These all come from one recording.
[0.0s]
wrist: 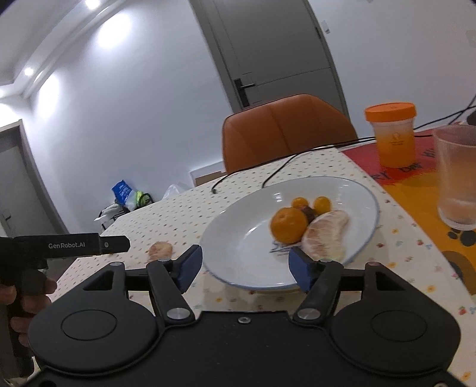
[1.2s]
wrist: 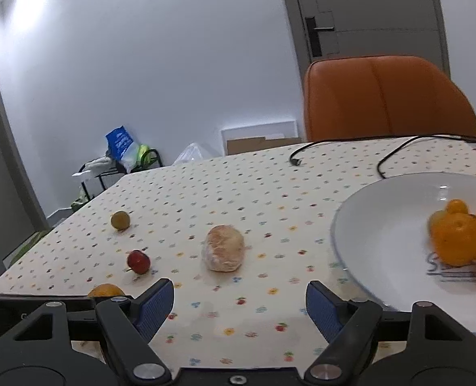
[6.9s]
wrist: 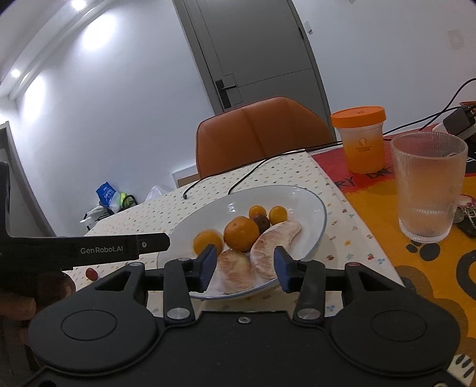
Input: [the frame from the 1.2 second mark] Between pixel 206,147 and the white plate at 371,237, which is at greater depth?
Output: pixel 206,147
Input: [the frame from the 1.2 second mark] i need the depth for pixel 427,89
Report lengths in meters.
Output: 0.610 meters
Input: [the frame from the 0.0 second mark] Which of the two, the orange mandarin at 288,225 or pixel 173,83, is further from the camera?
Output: pixel 173,83
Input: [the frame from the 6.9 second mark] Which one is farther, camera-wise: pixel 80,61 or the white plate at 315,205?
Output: pixel 80,61
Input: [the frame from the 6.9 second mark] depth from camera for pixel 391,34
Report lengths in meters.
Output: 0.529 meters
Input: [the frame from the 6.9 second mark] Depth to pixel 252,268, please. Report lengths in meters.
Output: 0.216 meters
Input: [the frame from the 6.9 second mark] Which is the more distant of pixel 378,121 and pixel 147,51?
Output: pixel 147,51
